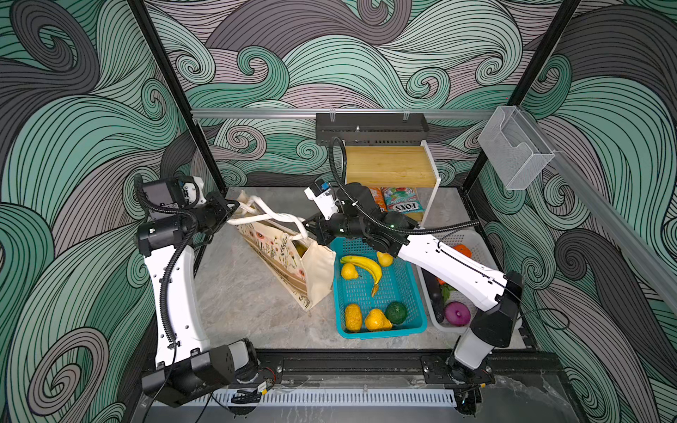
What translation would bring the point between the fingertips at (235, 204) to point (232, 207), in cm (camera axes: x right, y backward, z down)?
0.4, 3.4, 0.9
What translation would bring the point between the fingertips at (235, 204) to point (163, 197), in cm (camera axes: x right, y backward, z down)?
-5.6, 21.3, -0.9
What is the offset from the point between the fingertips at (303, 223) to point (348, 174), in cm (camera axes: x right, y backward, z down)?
12.8, -13.1, -14.9
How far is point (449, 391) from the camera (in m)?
0.723
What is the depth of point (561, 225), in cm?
76.7
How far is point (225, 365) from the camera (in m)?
0.419
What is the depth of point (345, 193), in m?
0.494
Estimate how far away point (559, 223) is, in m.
0.771
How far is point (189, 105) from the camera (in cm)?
95.2
